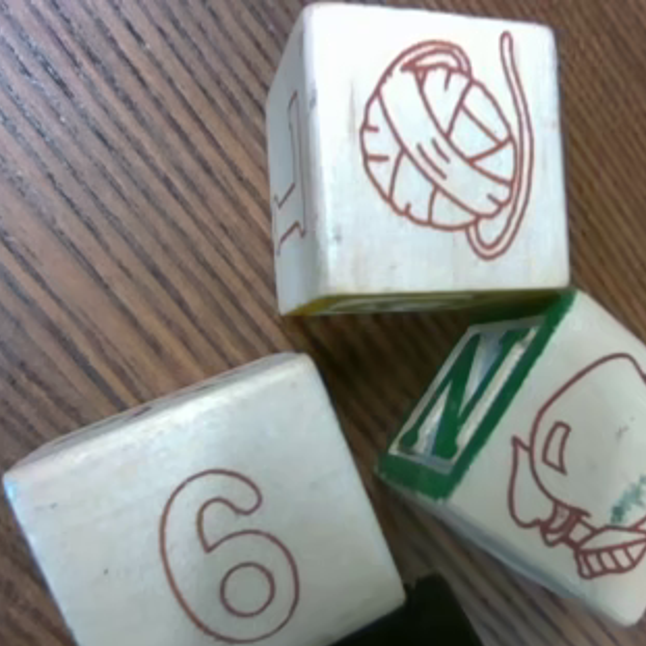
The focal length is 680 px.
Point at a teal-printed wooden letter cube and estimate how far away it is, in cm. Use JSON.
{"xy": [561, 445], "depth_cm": 7.7}
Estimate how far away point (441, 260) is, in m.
0.072
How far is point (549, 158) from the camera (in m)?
0.076
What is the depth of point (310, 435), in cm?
6.7
